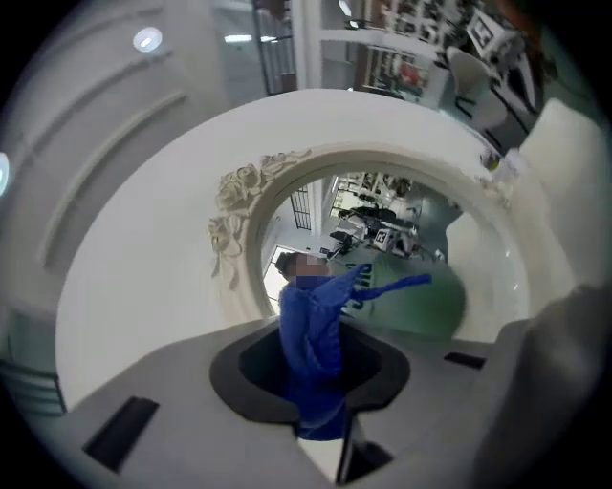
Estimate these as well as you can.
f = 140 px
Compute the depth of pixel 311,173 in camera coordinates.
About 28.6 cm.
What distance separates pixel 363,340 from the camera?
About 6.8 cm.
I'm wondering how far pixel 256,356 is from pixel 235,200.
About 19.7 cm.
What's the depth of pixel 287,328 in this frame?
About 8.0 cm.
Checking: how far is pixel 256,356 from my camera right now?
About 6.5 cm.
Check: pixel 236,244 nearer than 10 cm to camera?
No.
